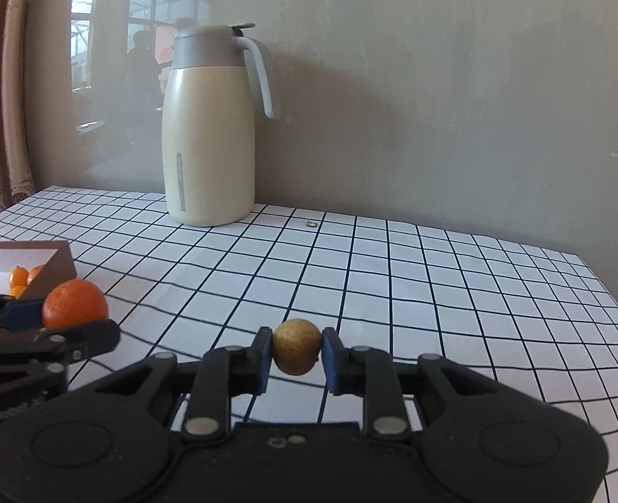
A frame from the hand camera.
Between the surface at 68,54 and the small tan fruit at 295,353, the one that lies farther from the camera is the surface at 68,54.
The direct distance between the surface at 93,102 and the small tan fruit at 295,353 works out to 68.0 cm.
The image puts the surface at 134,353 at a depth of 22.6 cm.
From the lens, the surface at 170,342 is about 24.3 cm away.
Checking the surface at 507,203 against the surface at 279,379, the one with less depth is the surface at 279,379.
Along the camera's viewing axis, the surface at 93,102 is 50.2 cm out.
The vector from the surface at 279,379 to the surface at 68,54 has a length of 77.7 cm.
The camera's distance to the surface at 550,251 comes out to 44.3 cm.
